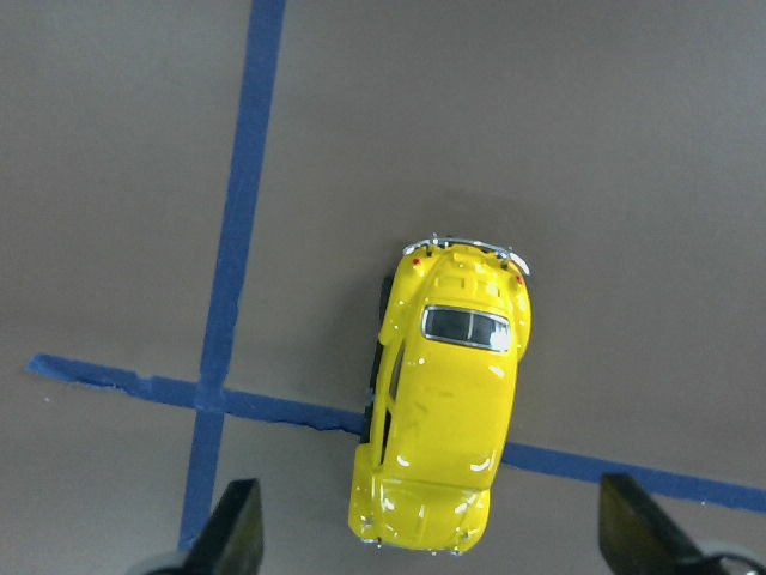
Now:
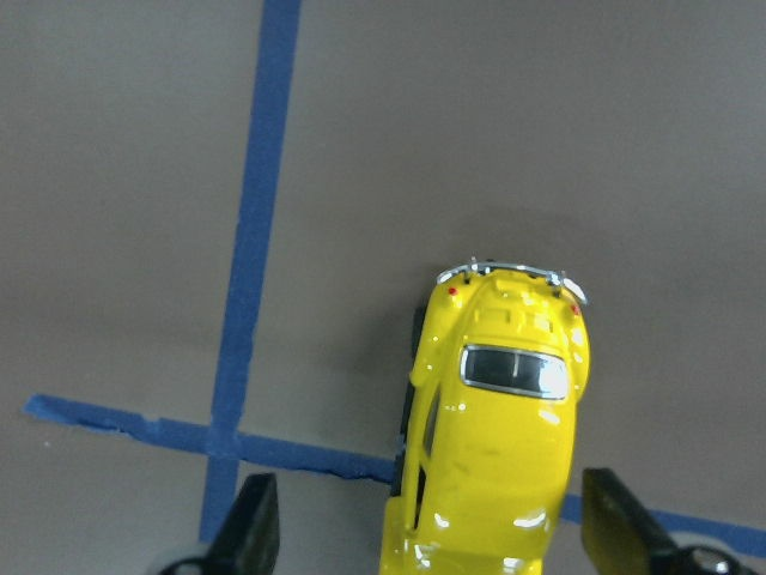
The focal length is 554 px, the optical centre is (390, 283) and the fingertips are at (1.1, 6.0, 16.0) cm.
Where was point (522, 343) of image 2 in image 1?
[474, 304]
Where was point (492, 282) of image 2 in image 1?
[450, 254]
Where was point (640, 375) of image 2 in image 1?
[574, 339]
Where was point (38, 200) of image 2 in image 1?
[44, 178]
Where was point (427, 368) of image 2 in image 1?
[394, 328]
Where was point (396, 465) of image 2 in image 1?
[365, 416]
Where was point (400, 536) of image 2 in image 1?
[367, 477]
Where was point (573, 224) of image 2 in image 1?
[519, 207]
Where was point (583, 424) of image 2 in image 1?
[524, 380]
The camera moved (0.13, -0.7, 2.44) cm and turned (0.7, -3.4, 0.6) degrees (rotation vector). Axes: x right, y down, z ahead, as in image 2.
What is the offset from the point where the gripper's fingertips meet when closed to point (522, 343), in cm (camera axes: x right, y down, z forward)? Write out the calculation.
Match in image 1: (474, 304)
Lens distortion: small
Without the rotation = (474, 304) rotated by (-0.7, 3.4, -0.6) degrees = (508, 310)
Disparity in y = 310 - 343 = -33 px
Pixels from centre = 310 - 283 = 27 px
Depth = (focal length × move down - pixels from centre × move ahead) / disparity = (554 × (-0.7) - 27 × 2.44) / (-33) = (-387.8 - 65.88) / (-33) = -453.68 / (-33) = 13.7 cm
Right of the camera = (x - centre x) × depth / focal length = (522 - 390) × 13.7 / 554 = 3.3 cm
Down from the camera = (y - centre y) × depth / focal length = (343 - 283) × 13.7 / 554 = 1.5 cm
Offset = (right, down, depth) - fingertips = (3.3, 1.5, 13.7) - (1.1, 6.0, 16.0) = (2.2, -4.5, -2.3) cm
If I closed now, would that point be between the fingertips? no
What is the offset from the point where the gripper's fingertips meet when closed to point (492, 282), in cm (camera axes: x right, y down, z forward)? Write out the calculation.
Match in image 1: (450, 254)
Lens distortion: small
Without the rotation = (450, 254) rotated by (-0.7, 3.4, -0.6) degrees = (483, 260)
Disparity in y = 260 - 282 = -22 px
Pixels from centre = 260 - 283 = -23 px
Depth = (focal length × move down - pixels from centre × move ahead) / disparity = (554 × (-0.7) - (-23) × 2.44) / (-22) = (-387.8 - (-56.12)) / (-22) = -331.68 / (-22) = 15.1 cm
Right of the camera = (x - centre x) × depth / focal length = (492 - 390) × 15.1 / 554 = 2.8 cm
Down from the camera = (y - centre y) × depth / focal length = (282 - 283) × 15.1 / 554 = 0.0 cm
Offset = (right, down, depth) - fingertips = (2.8, 0.0, 15.1) - (1.1, 6.0, 16.0) = (1.7, -6.0, -0.9) cm
If I closed now, would that point be between the fingertips? no
